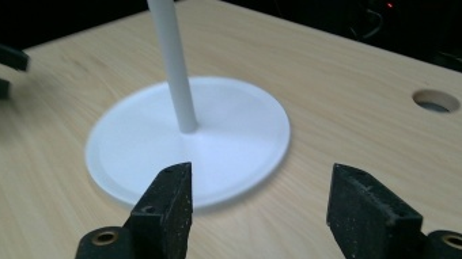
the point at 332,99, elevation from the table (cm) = 0.0
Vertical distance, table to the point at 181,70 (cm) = 8.1
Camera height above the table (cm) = 20.5
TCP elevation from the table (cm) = 11.9
